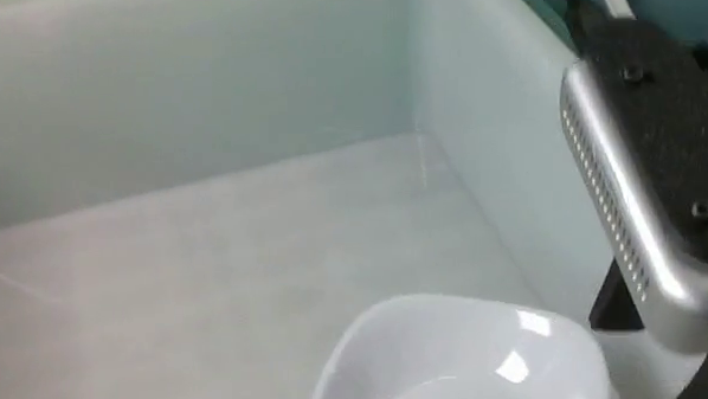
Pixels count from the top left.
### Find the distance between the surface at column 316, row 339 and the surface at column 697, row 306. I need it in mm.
418

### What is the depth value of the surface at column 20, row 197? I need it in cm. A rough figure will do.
74

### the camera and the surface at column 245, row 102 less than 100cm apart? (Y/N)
Y

